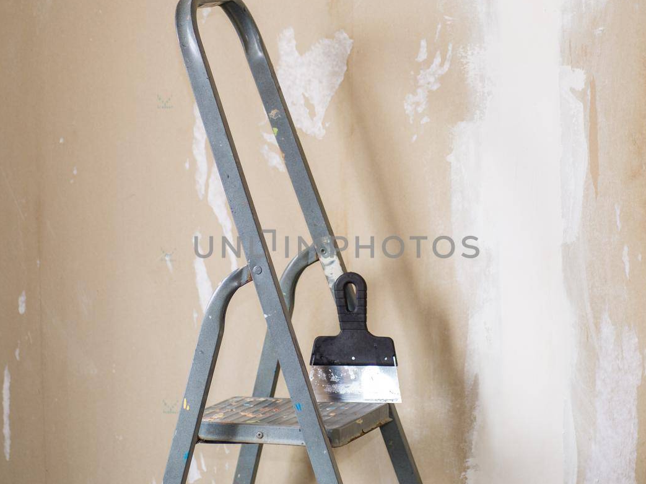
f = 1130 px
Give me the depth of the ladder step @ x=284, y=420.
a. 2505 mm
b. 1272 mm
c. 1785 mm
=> c
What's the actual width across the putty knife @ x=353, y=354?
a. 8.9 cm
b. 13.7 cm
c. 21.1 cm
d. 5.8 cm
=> b
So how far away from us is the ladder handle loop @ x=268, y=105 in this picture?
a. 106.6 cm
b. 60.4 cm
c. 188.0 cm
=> c
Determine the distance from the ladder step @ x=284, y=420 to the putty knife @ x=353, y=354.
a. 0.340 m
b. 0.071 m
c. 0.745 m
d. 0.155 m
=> d
